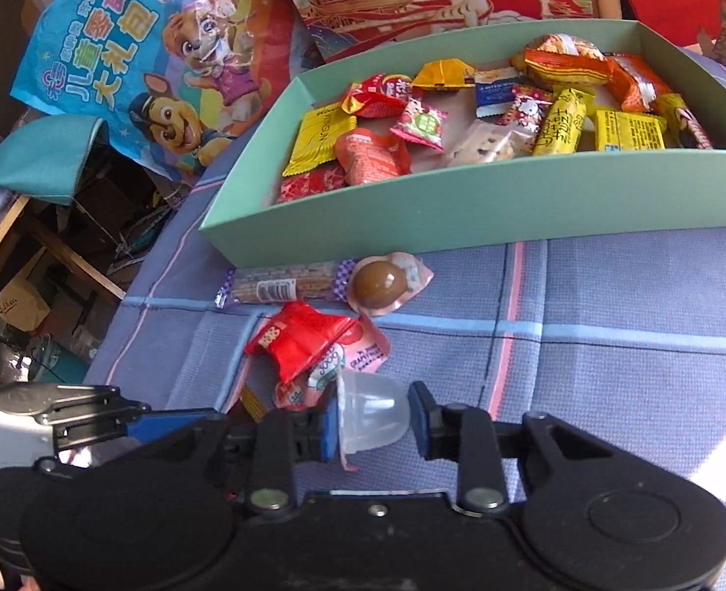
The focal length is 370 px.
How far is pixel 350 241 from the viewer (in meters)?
0.216

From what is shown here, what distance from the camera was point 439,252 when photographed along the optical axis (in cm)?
21.4

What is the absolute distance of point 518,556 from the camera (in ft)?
0.131

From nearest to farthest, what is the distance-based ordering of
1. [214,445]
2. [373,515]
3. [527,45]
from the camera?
[373,515], [214,445], [527,45]

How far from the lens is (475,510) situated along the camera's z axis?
52mm

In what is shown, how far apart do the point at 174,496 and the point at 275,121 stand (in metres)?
0.335

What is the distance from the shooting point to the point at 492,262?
0.195m

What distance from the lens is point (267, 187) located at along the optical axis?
29.8cm

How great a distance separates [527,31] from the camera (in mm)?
262

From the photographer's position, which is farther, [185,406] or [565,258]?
[185,406]

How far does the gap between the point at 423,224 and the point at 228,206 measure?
0.487 ft

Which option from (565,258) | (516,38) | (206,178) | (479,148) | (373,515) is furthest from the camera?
(206,178)

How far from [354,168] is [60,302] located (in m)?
2.005

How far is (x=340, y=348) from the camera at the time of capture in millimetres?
181

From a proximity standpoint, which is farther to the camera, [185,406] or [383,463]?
[185,406]

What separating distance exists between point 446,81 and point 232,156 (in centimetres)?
28.6

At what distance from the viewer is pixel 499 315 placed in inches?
6.95

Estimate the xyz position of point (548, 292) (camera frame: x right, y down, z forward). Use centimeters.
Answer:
(9.6, -0.2, 17.2)

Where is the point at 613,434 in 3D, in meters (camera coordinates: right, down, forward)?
(0.108, 0.059, 0.122)

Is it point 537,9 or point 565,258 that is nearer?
point 565,258

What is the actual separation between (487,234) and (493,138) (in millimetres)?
78

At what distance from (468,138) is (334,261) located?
0.413 feet

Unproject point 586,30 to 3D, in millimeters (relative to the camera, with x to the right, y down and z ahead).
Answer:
(216, -264, 238)
